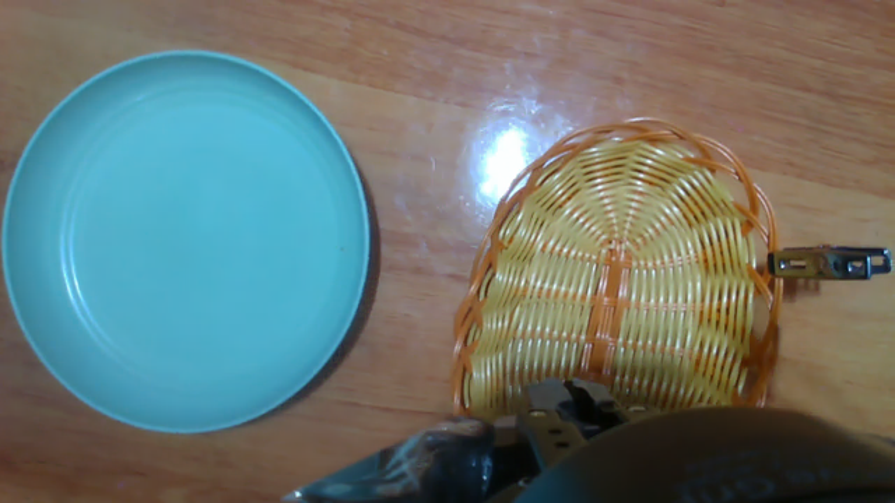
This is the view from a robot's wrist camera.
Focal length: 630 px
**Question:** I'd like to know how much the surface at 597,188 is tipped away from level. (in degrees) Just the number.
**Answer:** 25

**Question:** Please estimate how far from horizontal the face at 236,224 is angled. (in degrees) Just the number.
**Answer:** 1

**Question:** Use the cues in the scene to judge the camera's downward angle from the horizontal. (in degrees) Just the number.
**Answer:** 85

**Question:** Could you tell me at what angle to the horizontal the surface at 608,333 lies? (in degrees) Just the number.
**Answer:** 2

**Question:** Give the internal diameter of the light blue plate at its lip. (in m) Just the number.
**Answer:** 0.191

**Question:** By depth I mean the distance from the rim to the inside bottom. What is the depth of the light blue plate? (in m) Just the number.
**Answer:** 0.024

